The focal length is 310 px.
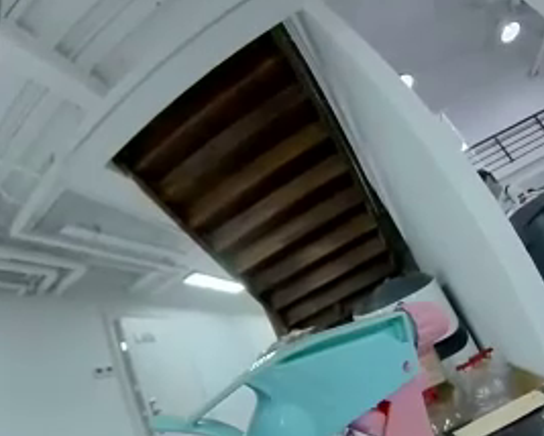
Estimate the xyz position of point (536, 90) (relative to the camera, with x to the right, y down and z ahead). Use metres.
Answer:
(5.793, -3.232, 5.677)

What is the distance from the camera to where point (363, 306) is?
1638 mm

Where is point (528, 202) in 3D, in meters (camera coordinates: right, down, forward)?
(0.929, -0.106, 0.950)

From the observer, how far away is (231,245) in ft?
7.875

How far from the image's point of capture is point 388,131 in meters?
1.391

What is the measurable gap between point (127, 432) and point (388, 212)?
3015 mm

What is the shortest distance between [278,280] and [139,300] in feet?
5.396

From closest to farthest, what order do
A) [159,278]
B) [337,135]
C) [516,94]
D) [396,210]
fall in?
[337,135]
[396,210]
[159,278]
[516,94]

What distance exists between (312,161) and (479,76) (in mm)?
5878

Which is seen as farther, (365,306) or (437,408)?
(365,306)

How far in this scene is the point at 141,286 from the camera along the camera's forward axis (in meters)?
3.116

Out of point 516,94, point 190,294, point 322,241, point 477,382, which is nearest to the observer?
point 477,382

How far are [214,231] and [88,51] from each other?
1.435 metres

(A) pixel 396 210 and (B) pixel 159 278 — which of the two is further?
(B) pixel 159 278

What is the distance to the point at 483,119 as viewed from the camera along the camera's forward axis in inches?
230.61

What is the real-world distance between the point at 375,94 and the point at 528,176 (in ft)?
21.809

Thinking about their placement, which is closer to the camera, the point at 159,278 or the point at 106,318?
the point at 106,318

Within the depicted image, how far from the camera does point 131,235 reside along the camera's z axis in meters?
2.587

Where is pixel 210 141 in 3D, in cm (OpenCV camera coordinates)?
(-39.7, -50.7, 205.6)

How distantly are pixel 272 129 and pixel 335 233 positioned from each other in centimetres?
98.6

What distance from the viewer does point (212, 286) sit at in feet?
12.253

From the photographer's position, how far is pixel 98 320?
2.558 metres

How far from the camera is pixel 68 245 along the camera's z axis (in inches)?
80.67
